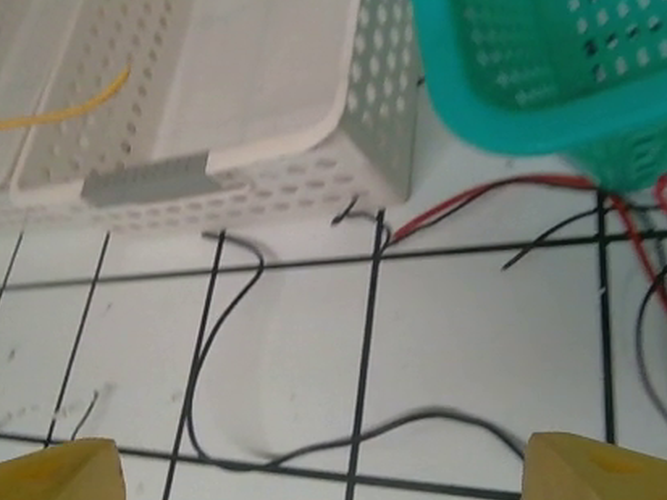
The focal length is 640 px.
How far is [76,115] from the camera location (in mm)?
377

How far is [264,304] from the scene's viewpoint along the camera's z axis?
328mm

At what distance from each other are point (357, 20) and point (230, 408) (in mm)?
190

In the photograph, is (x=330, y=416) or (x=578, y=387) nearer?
(x=578, y=387)

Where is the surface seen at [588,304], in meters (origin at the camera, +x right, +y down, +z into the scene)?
(0.098, 0.021, 0.250)

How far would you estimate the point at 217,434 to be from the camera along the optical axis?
31.0 cm

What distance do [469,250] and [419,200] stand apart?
0.125ft

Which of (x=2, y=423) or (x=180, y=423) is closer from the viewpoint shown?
(x=180, y=423)

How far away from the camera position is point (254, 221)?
344 mm

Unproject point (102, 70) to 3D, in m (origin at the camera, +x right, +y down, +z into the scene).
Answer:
(-0.148, -0.115, 0.398)

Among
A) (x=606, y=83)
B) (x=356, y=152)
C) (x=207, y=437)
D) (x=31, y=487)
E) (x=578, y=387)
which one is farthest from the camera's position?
(x=207, y=437)

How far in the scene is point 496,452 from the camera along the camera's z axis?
245 mm

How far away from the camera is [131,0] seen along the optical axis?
42.2 centimetres

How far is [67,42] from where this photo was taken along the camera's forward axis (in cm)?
37.7

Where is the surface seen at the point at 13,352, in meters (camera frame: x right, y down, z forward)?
(-0.212, 0.068, 0.415)

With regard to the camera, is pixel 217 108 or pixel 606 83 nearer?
pixel 606 83

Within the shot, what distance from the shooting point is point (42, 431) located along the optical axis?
1.217 feet

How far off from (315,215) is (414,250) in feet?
0.190

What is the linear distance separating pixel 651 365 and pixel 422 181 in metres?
0.130

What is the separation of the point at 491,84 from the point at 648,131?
1.92 inches

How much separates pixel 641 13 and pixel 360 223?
0.159 meters

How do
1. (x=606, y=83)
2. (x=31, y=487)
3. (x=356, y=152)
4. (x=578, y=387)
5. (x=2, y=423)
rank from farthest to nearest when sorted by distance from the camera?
1. (x=2, y=423)
2. (x=606, y=83)
3. (x=356, y=152)
4. (x=578, y=387)
5. (x=31, y=487)

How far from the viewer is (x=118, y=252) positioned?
1.323 feet
